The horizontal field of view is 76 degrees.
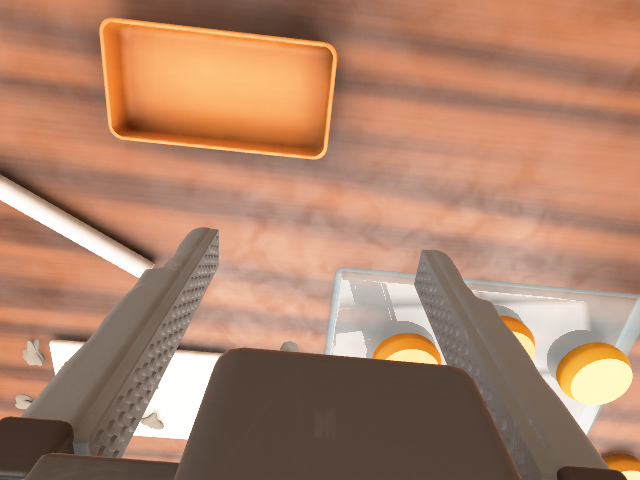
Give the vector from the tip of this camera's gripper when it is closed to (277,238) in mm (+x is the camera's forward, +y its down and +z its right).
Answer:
(201, -9, -38)

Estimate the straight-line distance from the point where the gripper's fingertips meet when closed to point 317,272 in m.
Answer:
0.22

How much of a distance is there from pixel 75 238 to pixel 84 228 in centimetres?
1.1

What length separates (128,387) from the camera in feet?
0.29

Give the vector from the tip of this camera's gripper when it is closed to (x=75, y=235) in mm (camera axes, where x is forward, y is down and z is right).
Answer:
(180, -11, -206)

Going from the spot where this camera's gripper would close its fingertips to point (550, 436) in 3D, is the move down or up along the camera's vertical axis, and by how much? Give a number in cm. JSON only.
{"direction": "down", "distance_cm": 3.2}

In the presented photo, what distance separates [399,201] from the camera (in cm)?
35.6

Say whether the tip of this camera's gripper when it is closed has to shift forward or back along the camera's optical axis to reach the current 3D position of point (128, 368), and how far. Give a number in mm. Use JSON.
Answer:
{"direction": "back", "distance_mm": 80}

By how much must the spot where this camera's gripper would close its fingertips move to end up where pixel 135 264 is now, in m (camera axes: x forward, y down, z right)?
(0.193, 0.014, -0.161)

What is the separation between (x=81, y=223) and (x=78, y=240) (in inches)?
0.58

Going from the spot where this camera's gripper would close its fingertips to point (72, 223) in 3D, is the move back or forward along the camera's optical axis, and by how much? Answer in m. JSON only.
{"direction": "forward", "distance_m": 0.180}

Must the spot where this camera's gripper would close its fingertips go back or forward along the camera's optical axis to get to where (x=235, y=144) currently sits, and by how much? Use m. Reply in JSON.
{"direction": "forward", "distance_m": 0.147}

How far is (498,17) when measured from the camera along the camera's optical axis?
0.984 feet

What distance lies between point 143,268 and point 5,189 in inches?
4.83

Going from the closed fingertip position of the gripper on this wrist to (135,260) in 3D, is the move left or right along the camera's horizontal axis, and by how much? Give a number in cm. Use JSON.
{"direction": "left", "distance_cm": 16.2}

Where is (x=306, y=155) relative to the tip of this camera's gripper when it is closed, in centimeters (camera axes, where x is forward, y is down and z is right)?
(14.0, -7.0, -1.0)

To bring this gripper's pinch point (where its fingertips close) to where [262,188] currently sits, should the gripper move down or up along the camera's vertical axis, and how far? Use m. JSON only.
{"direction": "up", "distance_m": 0.051}

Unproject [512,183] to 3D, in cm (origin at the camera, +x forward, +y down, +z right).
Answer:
(34.9, -4.8, 16.3)

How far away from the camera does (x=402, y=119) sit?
32.8cm

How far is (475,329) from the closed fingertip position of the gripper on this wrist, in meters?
0.07
